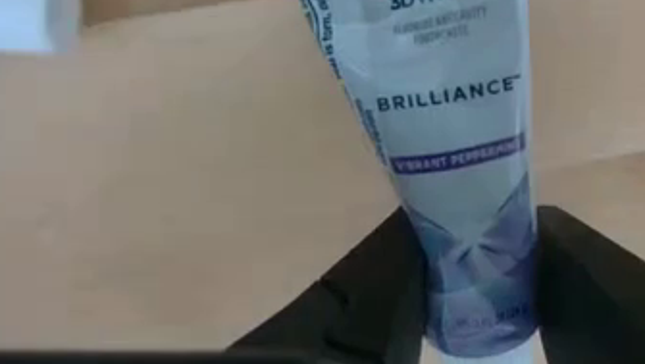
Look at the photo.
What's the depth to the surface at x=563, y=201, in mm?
It's 133 millimetres away.

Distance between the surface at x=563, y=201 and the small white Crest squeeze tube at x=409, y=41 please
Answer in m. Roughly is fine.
They're about 0.08 metres apart.

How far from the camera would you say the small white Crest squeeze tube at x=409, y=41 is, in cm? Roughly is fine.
Maybe 7 centimetres.

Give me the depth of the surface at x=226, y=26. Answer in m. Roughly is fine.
It's about 0.12 metres away.

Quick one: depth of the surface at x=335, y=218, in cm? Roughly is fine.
14 centimetres or so.

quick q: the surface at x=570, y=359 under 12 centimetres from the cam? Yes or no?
Yes

